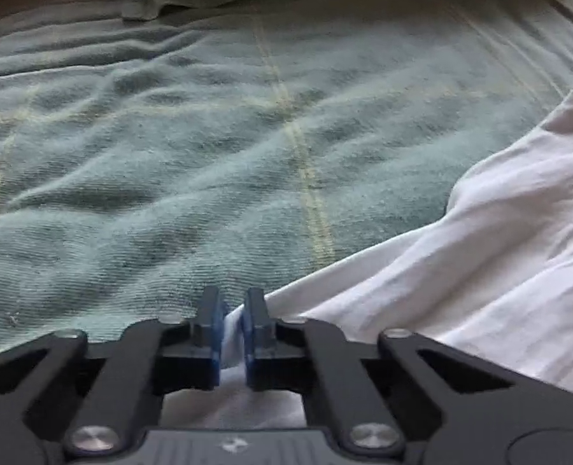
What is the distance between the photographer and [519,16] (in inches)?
13.51

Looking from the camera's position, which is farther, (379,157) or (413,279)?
(379,157)

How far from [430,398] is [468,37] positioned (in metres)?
0.313

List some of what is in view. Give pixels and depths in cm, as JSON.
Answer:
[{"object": "pale green checked blanket", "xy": [47, 153], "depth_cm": 22.5}]

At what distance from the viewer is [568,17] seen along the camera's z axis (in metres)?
0.346

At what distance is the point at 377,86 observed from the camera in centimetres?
26.5

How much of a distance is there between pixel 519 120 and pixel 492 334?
0.488 feet

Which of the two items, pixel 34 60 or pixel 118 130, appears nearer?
pixel 118 130

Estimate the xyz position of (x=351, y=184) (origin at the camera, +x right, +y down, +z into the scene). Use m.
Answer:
(0.030, -0.021, 0.213)

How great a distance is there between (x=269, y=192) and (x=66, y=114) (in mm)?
135

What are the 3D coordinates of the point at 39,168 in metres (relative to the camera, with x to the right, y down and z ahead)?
(-0.126, -0.031, 0.217)

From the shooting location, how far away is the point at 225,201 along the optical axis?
0.204 metres

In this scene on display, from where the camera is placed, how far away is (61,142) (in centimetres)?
23.1

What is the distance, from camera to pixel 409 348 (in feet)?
0.313

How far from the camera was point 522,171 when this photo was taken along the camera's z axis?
0.212m

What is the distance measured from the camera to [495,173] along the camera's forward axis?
0.210 metres

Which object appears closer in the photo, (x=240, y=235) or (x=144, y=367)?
(x=144, y=367)

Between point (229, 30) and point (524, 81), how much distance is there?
209 mm
